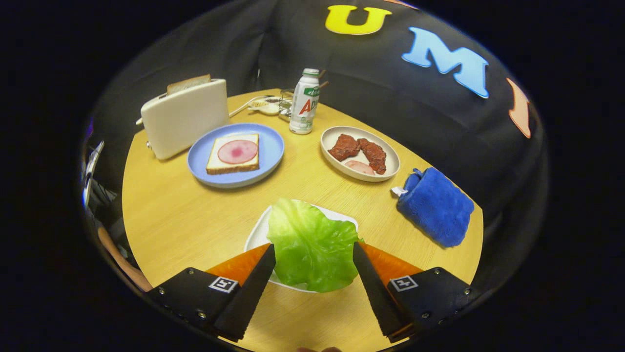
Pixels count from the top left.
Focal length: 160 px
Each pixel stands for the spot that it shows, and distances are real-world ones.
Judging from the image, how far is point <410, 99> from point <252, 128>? 541 mm
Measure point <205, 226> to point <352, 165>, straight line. 305 mm
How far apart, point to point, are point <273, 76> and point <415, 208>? 981 mm
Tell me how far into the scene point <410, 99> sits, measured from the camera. 430 mm
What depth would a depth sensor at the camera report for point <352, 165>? 335 mm
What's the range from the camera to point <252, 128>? 348 mm
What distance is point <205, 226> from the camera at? 187 mm
